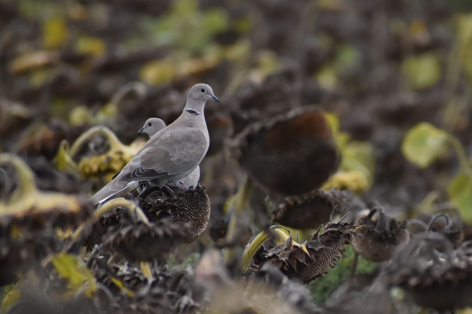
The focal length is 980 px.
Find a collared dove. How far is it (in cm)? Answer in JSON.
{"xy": [168, 149], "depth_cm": 168.3}
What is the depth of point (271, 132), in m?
1.49
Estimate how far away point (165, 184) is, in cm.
174.3
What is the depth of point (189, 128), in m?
1.72
